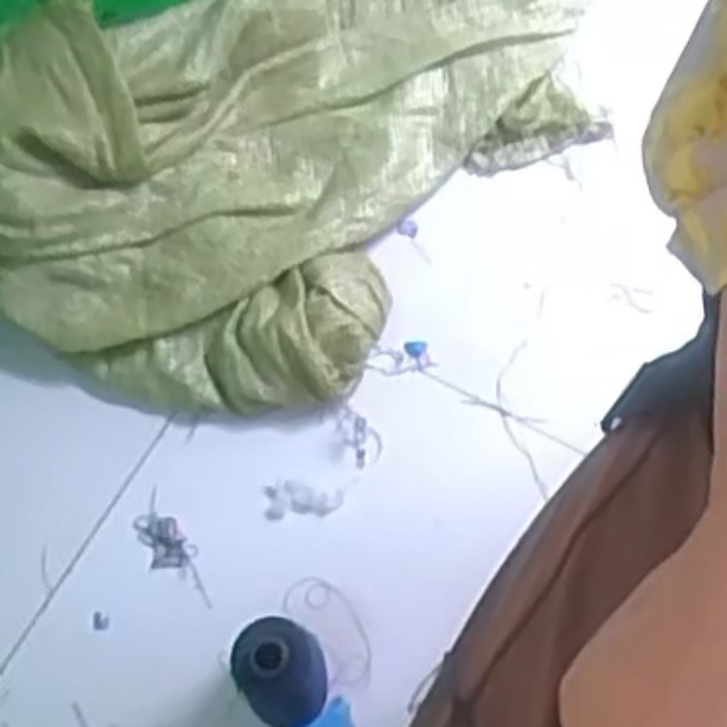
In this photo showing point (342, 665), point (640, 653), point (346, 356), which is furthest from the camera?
point (346, 356)

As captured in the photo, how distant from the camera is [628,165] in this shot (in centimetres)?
94.3

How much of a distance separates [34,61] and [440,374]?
39.8 centimetres

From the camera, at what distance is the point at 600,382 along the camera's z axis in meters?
0.87

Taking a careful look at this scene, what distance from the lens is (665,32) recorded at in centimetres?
99.2

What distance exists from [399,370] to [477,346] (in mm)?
66

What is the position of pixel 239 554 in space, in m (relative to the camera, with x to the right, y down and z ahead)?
(-0.091, 0.141, 0.823)

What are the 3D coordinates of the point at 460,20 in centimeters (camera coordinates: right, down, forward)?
(8.7, -30.5, 98.4)

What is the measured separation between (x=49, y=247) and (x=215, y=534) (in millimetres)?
251

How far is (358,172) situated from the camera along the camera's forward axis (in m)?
0.91

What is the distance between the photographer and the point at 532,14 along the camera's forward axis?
99.1 centimetres

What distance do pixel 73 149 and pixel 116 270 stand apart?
9.6 cm

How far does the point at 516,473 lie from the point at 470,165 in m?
0.28

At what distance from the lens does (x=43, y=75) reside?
876 mm

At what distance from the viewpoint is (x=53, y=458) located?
33.98 inches

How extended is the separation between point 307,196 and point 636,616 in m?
0.71

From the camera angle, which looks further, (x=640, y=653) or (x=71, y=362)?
(x=71, y=362)

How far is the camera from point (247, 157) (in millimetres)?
923

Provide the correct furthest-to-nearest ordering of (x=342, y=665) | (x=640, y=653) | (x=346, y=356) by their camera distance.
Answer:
(x=346, y=356)
(x=342, y=665)
(x=640, y=653)

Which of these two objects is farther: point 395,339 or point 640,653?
point 395,339

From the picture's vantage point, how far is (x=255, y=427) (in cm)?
85.7

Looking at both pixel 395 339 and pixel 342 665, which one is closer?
pixel 342 665

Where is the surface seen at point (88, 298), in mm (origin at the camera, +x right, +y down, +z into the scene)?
(-209, -50, 861)
